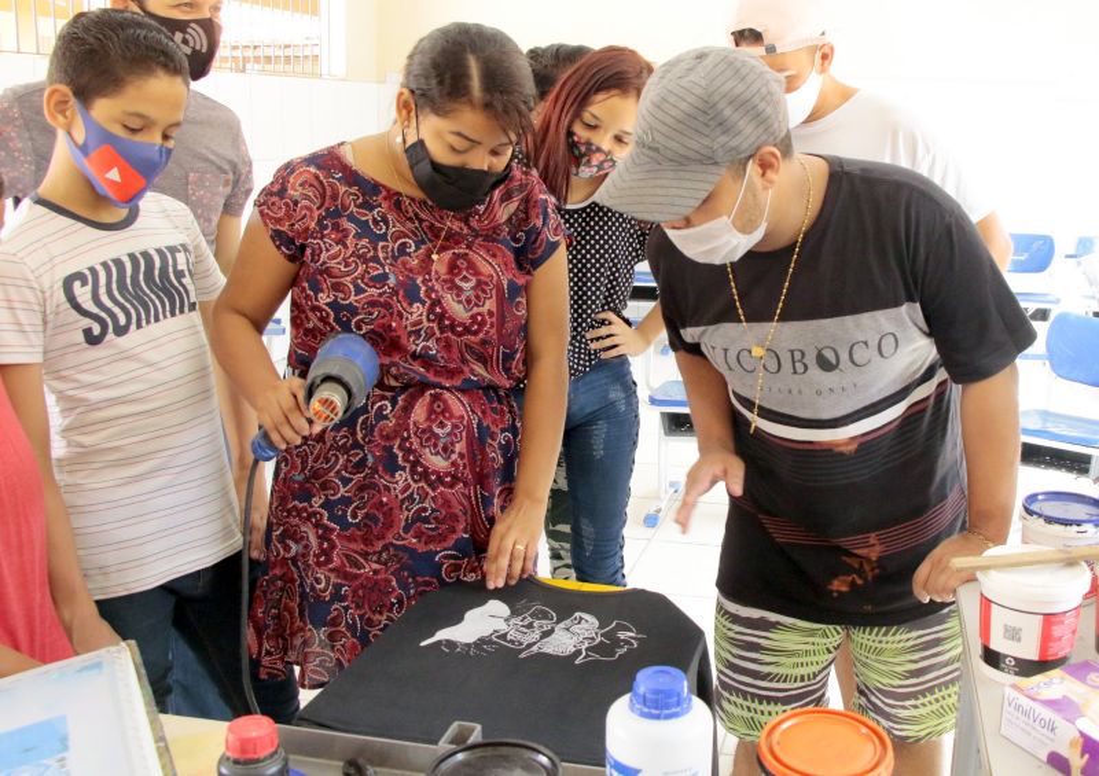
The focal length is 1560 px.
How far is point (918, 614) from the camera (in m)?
2.04
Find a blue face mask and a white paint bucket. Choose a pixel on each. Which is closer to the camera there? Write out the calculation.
Blue face mask: at (117, 161), depth: about 200.4 cm
White paint bucket: at (1029, 615), depth: about 168.6 cm
Comparison: 168.6 < 200.4
Closer: white paint bucket
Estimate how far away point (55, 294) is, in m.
1.93
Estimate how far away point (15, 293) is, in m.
1.87
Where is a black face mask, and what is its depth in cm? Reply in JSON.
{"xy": [451, 179], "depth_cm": 194.2}
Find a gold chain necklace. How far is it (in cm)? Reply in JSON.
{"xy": [778, 311], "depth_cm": 195.4}
